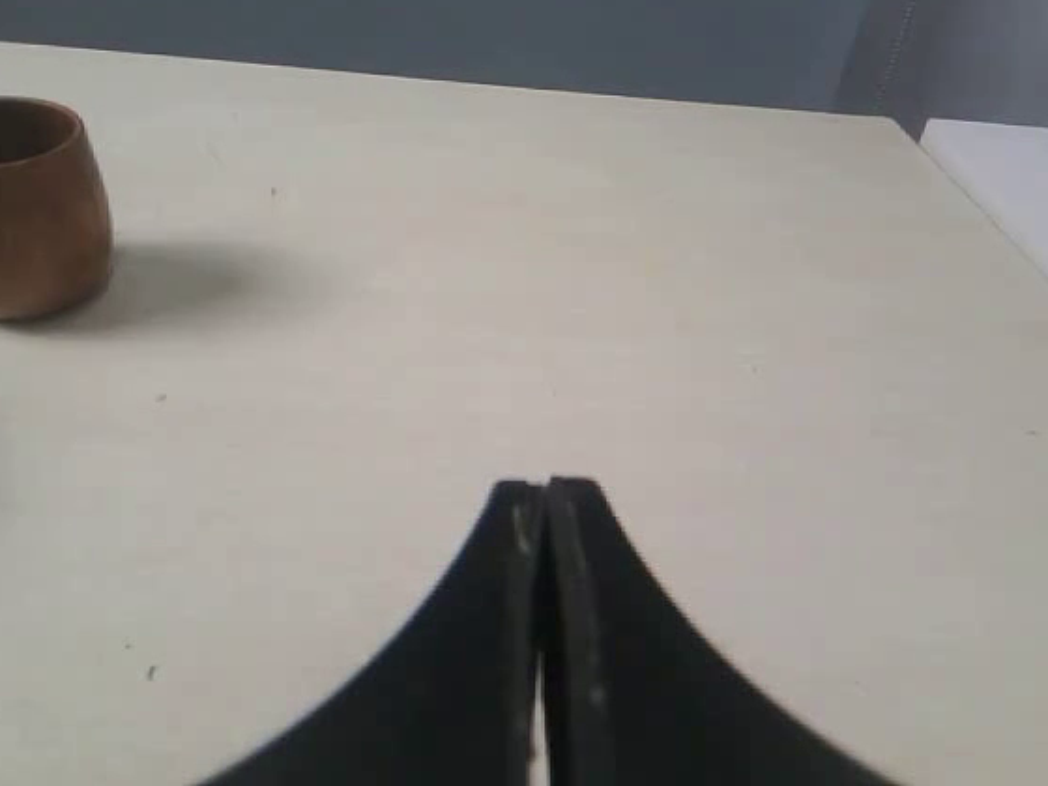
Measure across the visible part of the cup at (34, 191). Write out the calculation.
Real size ≈ 9.3 cm
Edge pixels: (34, 100), (34, 317)
Size in pixels = 317 − 100 = 217 px
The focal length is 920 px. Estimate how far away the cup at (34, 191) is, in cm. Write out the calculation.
Depth = focal length × real size ÷ size in pixels = 920 × 9.3 ÷ 217 = 39.4 cm
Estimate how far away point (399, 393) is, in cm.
38.8
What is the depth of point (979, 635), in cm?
32.4
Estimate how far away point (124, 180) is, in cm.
50.1
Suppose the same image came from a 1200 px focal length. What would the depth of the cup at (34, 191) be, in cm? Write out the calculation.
Depth = focal length × real size ÷ size in pixels = 1200 × 9.3 ÷ 217 = 51.4 cm
